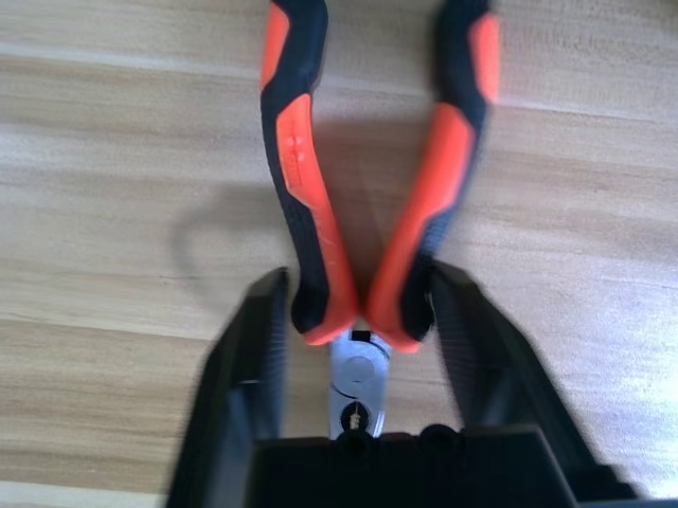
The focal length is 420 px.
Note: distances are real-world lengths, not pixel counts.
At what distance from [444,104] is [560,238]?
0.185 feet

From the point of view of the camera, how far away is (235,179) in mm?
128

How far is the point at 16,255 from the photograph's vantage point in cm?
13.3

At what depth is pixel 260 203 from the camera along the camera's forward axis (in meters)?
0.130

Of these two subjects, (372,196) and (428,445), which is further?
(372,196)

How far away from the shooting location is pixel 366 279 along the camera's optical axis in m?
0.134

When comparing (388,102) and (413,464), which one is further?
(388,102)

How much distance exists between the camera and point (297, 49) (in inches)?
4.30

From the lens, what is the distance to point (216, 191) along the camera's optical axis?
129 millimetres

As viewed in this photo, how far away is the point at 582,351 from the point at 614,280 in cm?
2.6

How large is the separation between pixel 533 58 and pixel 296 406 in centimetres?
13.5

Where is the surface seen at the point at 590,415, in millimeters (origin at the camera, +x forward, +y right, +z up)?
(142, 89, -56)

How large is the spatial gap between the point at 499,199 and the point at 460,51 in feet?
0.146

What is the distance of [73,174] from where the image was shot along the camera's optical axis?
127 millimetres

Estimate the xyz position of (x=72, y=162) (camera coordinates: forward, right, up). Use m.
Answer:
(0.126, -0.080, 0.028)

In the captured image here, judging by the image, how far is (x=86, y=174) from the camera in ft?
0.416

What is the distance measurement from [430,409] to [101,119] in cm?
14.2

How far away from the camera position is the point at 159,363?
14.3 cm

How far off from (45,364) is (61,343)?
0.037 feet

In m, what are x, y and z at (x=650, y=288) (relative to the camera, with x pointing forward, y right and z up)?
(0.133, 0.103, -0.011)

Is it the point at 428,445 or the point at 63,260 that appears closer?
the point at 428,445
